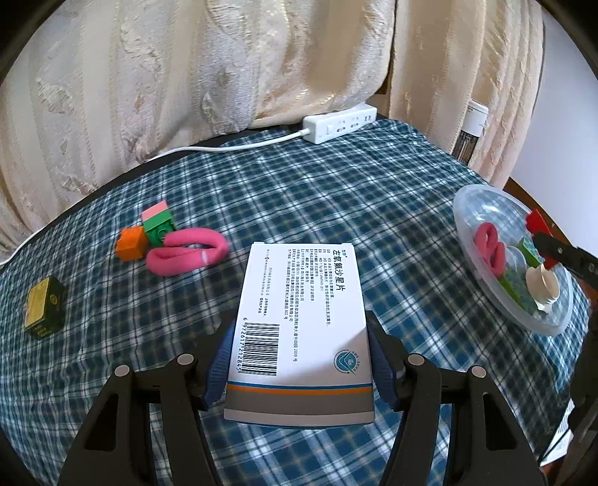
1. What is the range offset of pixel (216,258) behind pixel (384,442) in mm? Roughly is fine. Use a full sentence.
Pixel (216,258) is farther from the camera than pixel (384,442) by 83mm.
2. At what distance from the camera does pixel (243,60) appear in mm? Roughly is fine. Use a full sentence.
Relative to the camera, pixel (243,60) sits at a depth of 231mm.
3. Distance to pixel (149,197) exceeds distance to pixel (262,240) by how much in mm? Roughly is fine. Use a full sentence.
Pixel (149,197) is farther from the camera than pixel (262,240) by 54mm.
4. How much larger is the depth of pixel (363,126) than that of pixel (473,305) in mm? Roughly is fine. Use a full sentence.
Pixel (363,126) sits deeper in the scene than pixel (473,305), by 232mm.
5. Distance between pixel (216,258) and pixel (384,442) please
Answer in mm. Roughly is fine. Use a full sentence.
Taking depth into account, pixel (216,258) and pixel (384,442) are 198mm apart.
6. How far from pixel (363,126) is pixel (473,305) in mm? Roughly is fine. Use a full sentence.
Pixel (363,126) lies at a distance from pixel (473,305) of about 386mm.
